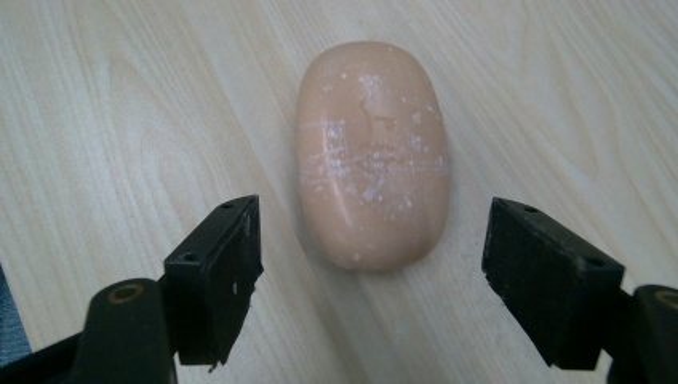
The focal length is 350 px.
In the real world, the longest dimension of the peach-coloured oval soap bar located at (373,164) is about 89 mm.
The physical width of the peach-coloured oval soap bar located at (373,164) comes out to 56 mm.
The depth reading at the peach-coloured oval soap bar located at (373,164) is 123 mm.
